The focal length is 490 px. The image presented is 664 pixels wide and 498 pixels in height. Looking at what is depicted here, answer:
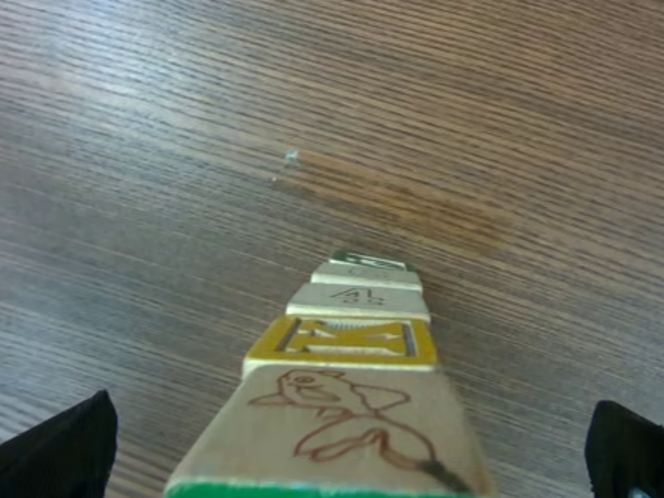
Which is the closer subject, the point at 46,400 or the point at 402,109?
the point at 402,109

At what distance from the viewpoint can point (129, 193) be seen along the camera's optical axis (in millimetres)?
199

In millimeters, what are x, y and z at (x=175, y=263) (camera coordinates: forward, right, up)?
(200, -63, -6)

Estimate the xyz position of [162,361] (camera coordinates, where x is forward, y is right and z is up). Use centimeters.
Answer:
(20.5, -7.0, -4.6)

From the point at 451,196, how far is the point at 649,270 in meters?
0.080

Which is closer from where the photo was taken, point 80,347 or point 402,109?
point 402,109

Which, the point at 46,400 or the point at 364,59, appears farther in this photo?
the point at 46,400

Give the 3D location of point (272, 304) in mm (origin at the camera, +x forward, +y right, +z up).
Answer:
(197, -23, -22)

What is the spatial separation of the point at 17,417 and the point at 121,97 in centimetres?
14.3

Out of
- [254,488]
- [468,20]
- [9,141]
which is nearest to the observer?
[254,488]

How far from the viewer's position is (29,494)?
7.3 centimetres

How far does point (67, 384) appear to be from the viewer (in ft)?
0.689

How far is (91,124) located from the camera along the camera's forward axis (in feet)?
0.650

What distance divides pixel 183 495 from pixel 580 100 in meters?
0.185

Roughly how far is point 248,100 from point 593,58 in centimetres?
13.1

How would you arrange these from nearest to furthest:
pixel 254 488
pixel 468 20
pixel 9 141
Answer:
pixel 254 488, pixel 468 20, pixel 9 141

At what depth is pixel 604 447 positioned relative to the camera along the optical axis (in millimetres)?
87

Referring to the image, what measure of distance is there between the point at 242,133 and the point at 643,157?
0.500 feet

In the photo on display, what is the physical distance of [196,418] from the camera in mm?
205

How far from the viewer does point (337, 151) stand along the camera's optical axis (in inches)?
7.43

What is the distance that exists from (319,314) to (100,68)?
6.08 inches

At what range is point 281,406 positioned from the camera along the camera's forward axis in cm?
6.4

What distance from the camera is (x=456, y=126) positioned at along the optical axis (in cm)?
18.3
